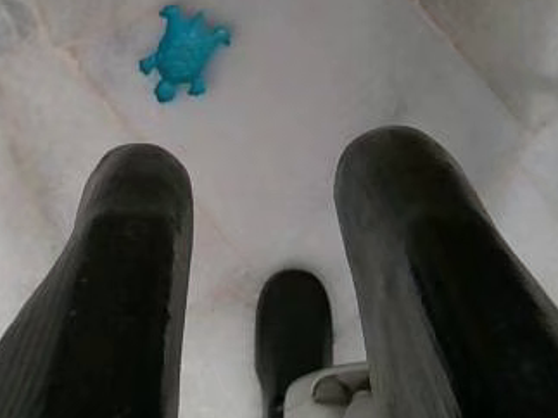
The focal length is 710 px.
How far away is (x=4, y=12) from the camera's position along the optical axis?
2.104ft

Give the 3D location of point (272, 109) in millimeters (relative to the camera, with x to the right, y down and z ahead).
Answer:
(-7, -96, 666)

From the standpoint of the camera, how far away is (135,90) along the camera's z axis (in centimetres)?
65.3

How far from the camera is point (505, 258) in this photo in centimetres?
7.4

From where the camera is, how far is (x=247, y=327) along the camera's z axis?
2.185ft

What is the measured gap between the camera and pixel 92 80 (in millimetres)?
649

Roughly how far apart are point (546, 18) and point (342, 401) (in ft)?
1.560

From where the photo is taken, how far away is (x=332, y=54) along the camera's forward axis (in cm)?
67.6

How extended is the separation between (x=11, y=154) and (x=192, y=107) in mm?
178

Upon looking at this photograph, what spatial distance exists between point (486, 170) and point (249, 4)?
0.280 meters

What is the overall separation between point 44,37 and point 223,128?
195 millimetres

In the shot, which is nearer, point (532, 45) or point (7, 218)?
point (7, 218)

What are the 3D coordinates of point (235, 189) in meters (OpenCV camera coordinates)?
(-0.042, -0.019, 0.663)

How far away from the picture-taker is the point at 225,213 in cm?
66.2

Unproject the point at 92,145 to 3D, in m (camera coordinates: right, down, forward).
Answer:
(-0.178, -0.060, 0.649)

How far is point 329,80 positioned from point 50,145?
27.4 cm

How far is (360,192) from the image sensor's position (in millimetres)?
95

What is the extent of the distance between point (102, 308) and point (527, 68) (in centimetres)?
69.9

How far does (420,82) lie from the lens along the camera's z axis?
68.6 cm
